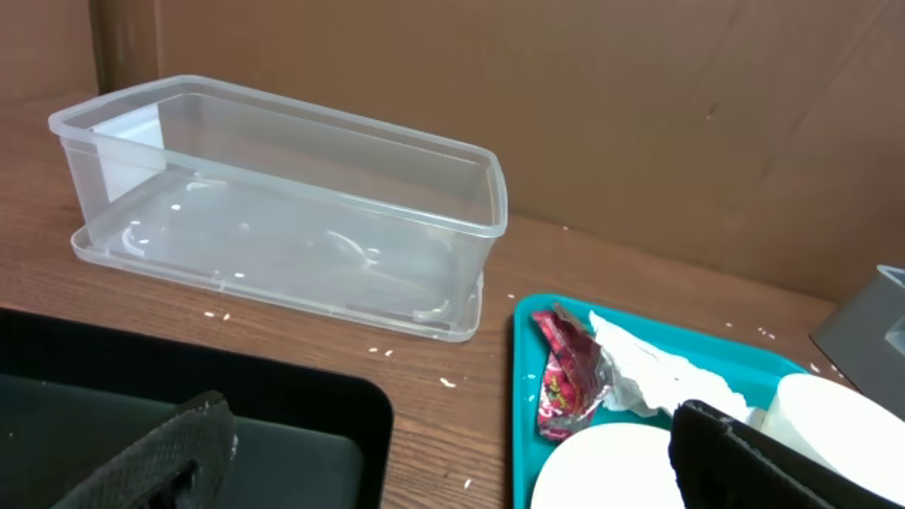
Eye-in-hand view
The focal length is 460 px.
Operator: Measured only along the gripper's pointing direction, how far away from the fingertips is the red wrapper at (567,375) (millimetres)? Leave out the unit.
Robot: 197
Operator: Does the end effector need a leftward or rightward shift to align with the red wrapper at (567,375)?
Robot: right
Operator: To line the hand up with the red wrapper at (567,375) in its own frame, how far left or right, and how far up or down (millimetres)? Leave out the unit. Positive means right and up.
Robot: (84, -158)
